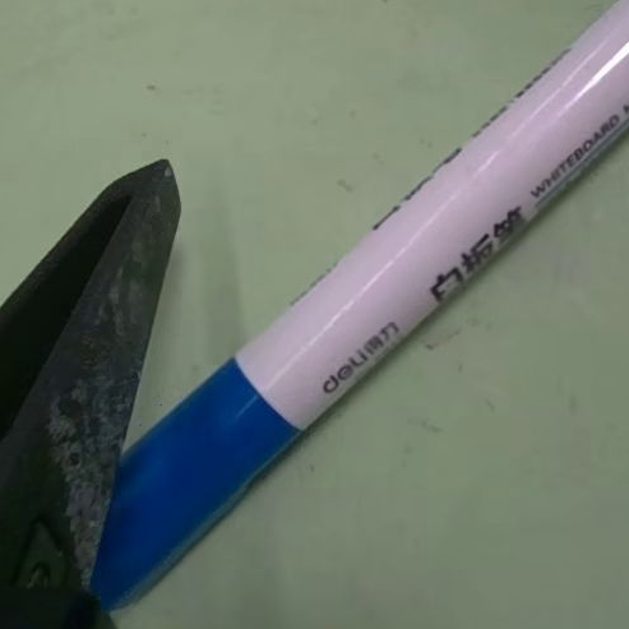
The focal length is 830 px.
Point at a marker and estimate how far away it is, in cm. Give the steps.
Location: (504, 174)
Opposite edges: (384, 218), (455, 292)
Span in the image = sqrt((455 - 384)^2 + (292 - 218)^2) = 103 px
Physical span ≈ 1.5 cm
Distance = focal length * physical span / span in the image = 830 * 1.5 / 103 = 12.1 cm
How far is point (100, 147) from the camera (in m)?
0.144
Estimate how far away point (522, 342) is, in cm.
13.1
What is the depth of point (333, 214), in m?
0.138
